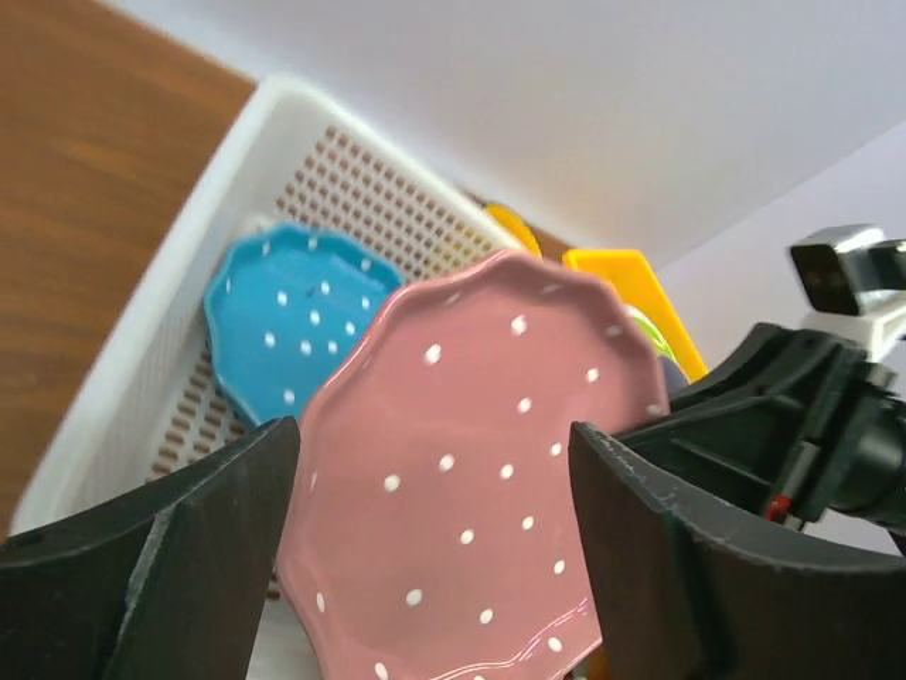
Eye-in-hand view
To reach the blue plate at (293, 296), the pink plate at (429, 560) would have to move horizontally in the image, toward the left.
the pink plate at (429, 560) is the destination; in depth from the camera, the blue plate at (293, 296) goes closer
